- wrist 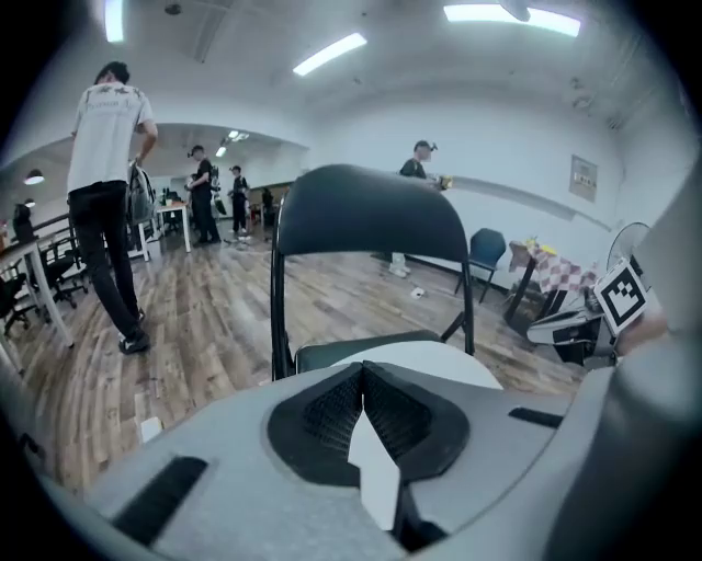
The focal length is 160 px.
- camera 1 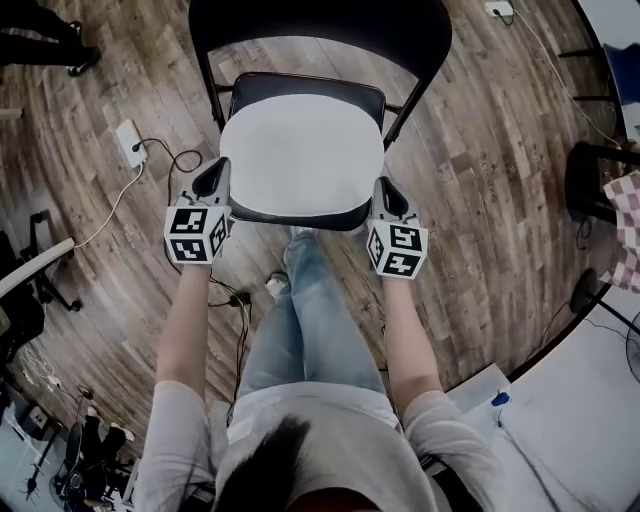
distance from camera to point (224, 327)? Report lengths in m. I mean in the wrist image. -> About 0.83 meters.
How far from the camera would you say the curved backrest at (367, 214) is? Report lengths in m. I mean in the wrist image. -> About 0.29 meters.
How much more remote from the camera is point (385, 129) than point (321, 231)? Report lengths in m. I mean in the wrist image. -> About 1.98 meters.
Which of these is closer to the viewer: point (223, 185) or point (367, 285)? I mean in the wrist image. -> Point (367, 285).
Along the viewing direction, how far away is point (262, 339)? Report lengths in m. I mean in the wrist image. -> About 0.81 meters.
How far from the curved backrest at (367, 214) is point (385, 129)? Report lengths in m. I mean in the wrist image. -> About 3.20 meters.
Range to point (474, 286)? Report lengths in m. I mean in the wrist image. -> About 2.06 meters.
